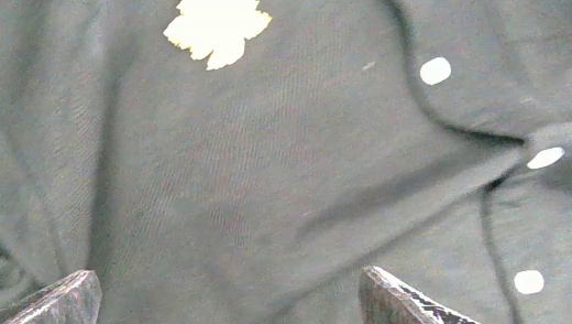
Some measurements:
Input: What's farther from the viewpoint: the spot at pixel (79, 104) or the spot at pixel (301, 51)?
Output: That's the spot at pixel (301, 51).
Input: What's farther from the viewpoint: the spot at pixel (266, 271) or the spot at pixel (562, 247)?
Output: That's the spot at pixel (562, 247).
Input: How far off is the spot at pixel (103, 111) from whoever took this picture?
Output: I'd estimate 18.6cm.
